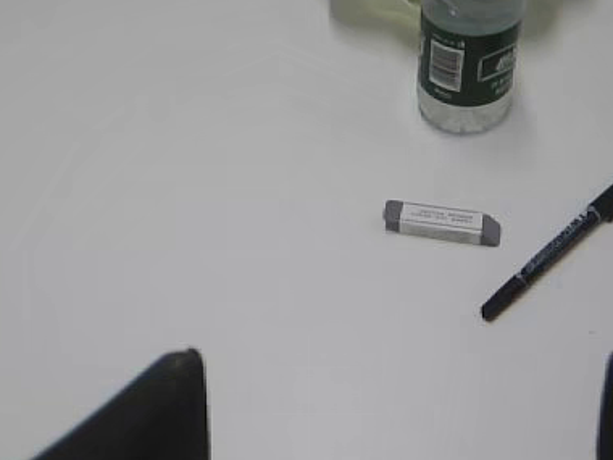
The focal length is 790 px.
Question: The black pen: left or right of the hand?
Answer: right

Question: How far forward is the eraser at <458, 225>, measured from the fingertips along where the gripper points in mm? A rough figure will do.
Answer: roughly 300 mm

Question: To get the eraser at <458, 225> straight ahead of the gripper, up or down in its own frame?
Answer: down

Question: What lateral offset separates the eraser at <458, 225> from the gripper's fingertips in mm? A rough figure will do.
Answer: 37 mm right

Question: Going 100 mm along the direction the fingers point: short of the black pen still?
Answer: yes

